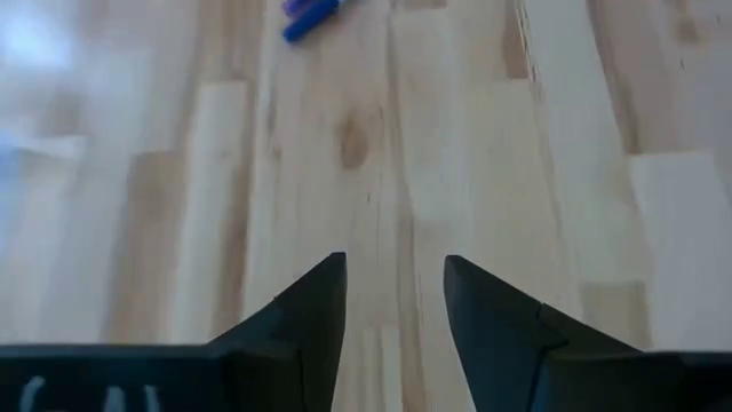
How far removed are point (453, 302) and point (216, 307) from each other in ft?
0.514

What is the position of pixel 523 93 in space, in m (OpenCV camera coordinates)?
(0.095, -0.071, 0.225)

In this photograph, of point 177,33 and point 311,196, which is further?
point 177,33

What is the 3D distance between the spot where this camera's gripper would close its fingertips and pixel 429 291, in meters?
0.093

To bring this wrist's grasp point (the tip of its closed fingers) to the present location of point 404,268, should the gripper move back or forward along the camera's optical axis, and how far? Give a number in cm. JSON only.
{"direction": "forward", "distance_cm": 9.3}

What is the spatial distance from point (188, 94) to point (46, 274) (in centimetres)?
14.3

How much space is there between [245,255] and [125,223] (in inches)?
3.31

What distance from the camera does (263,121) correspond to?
24.1 cm

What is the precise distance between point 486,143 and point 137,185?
0.220 m

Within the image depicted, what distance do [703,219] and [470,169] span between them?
122mm

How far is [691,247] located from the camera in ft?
0.618

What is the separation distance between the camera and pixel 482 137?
220 millimetres

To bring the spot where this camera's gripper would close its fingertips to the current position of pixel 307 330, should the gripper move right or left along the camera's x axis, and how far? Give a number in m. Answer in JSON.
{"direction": "left", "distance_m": 0.020}

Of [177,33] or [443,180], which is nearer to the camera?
[443,180]

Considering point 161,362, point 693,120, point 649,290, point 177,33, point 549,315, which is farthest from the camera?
point 177,33

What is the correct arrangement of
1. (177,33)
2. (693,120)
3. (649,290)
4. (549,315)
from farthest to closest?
(177,33)
(693,120)
(649,290)
(549,315)

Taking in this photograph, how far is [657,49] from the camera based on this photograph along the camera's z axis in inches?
8.82

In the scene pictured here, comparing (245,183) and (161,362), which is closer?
(161,362)

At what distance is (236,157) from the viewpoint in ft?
0.771

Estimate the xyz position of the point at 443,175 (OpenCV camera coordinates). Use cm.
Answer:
(4.3, -2.0, 21.6)

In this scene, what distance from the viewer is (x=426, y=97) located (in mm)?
232

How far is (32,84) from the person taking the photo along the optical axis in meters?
0.274

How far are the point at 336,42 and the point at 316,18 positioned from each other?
0.074 ft

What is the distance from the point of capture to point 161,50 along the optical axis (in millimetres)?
269

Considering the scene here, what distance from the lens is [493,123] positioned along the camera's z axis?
0.728 feet

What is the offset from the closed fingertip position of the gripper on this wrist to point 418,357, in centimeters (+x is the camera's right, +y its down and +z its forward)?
(1.5, 5.6, 7.8)

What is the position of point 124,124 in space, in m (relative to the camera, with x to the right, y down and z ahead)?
(-0.168, -0.059, 0.253)
